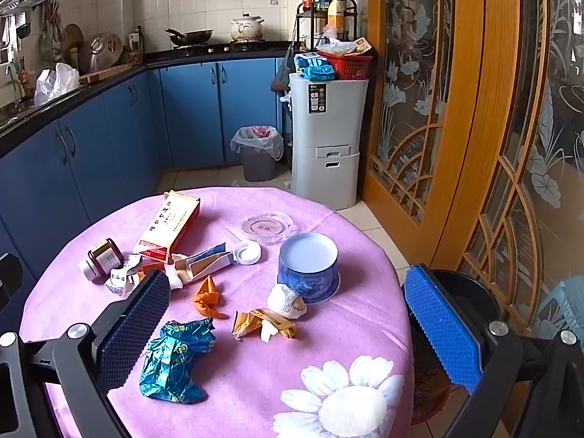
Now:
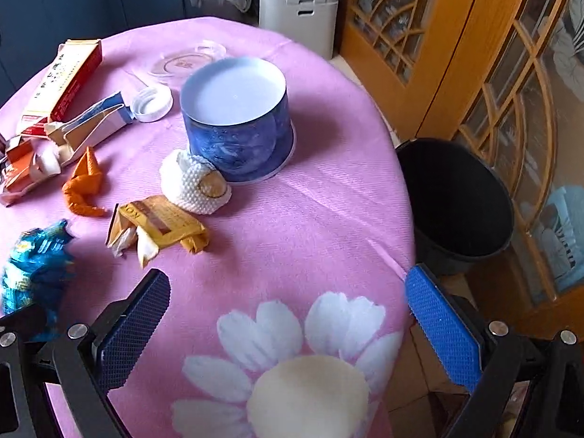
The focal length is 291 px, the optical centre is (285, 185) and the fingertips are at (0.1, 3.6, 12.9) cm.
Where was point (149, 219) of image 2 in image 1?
[268, 317]
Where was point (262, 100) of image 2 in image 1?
[325, 259]
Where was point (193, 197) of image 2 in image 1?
[289, 309]
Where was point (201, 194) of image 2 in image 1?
[293, 307]
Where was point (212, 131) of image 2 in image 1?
[300, 275]
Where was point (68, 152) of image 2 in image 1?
[187, 275]
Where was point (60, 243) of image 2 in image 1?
[207, 329]
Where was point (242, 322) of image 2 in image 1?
[315, 372]
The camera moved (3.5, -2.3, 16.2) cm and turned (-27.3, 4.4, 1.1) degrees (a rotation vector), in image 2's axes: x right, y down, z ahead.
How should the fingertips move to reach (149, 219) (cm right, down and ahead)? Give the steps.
Match in image 1: (268, 317)
Lens distortion: too large to triangulate
Depth by eye: about 14.4 cm
Right of the camera: about -7.4 cm
Down from the camera: about 1.8 cm
From the fingertips = (right, down, depth) - fingertips = (-7.4, 1.8, 14.4) - (0.1, 3.6, 12.9) = (-7.5, -1.8, 1.5) cm
Would closing now pinch that exact spot? no
